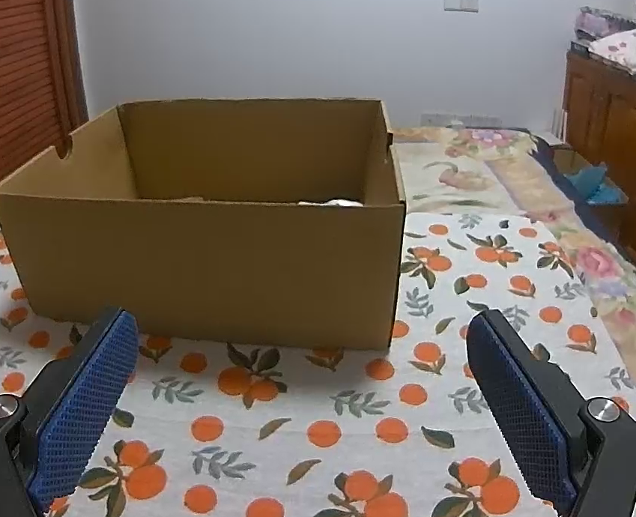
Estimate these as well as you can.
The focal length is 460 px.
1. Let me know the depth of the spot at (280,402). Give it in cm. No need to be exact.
approximately 30 cm
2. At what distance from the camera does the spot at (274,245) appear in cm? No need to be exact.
approximately 29 cm
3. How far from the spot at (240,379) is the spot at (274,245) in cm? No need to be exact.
approximately 10 cm
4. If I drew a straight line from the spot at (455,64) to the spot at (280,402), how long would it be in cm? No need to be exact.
approximately 214 cm
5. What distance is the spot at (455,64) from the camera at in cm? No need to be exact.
approximately 204 cm
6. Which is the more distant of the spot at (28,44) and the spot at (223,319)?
the spot at (28,44)
